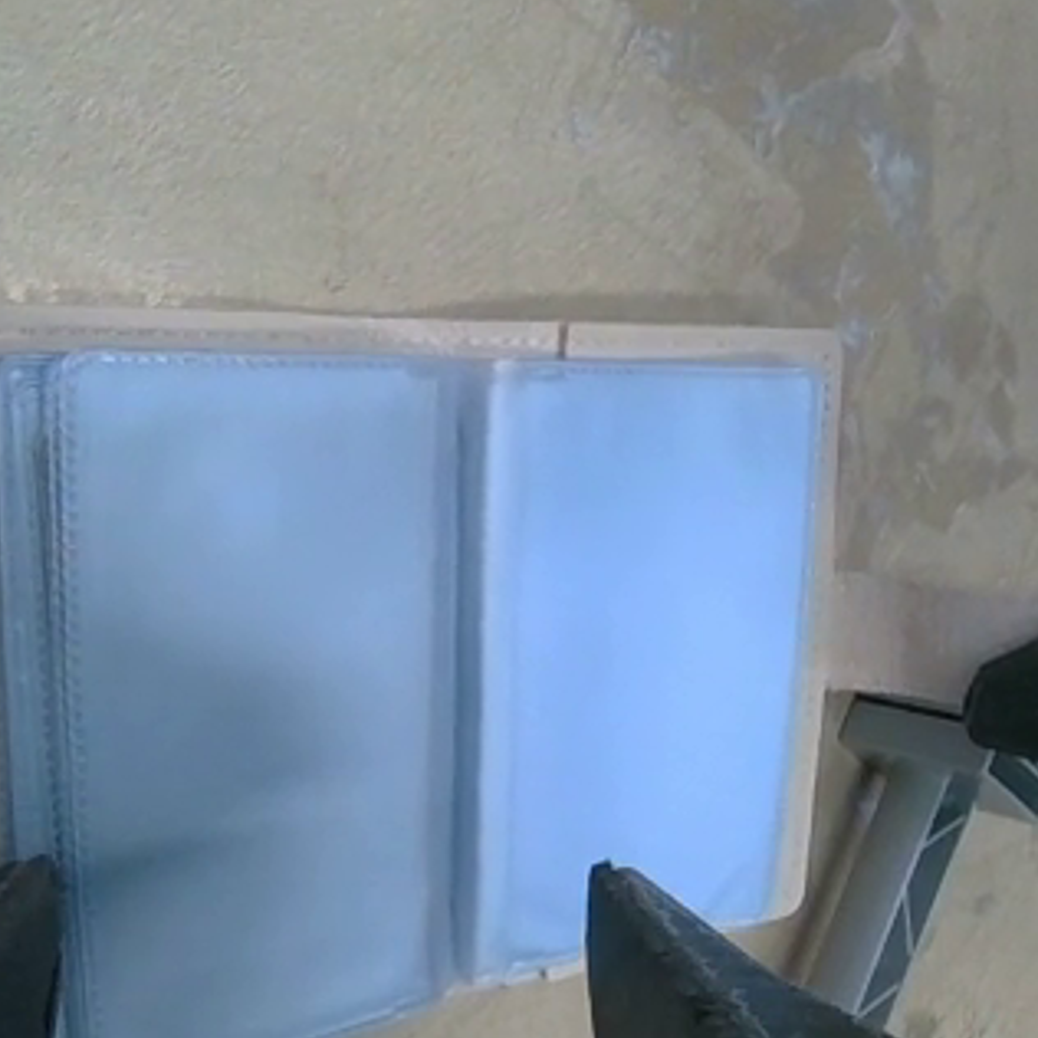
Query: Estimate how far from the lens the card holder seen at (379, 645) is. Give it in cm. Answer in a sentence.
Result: The distance from the camera to the card holder seen at (379, 645) comes out to 17.8 centimetres.
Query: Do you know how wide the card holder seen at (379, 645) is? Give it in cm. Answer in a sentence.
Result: The true width of the card holder seen at (379, 645) is 9.6 centimetres.
